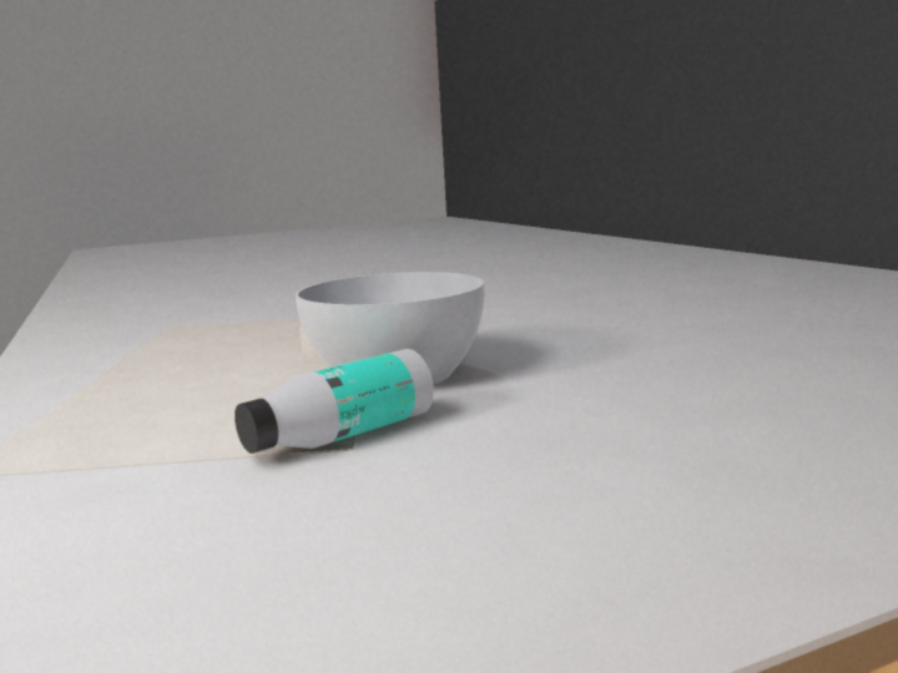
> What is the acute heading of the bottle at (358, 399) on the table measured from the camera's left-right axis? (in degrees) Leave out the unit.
40
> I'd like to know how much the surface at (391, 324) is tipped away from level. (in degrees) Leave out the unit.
82
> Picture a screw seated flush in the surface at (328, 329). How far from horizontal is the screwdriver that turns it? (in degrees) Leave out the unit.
10
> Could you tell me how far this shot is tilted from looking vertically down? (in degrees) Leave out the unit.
77
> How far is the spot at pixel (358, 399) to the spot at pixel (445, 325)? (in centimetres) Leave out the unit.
11
